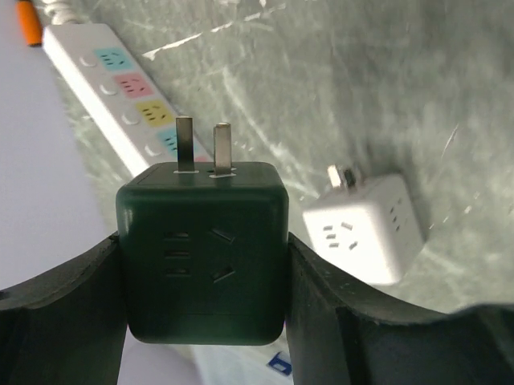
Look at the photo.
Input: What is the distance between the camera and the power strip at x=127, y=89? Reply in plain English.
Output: 36.9 centimeters from the camera.
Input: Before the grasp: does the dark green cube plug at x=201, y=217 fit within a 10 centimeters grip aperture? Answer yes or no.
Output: Yes
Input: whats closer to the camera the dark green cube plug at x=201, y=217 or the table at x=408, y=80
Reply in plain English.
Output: Pretty sure it's the dark green cube plug.
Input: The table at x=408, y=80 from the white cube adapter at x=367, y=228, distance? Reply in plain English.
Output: That's roughly 9.8 centimeters.
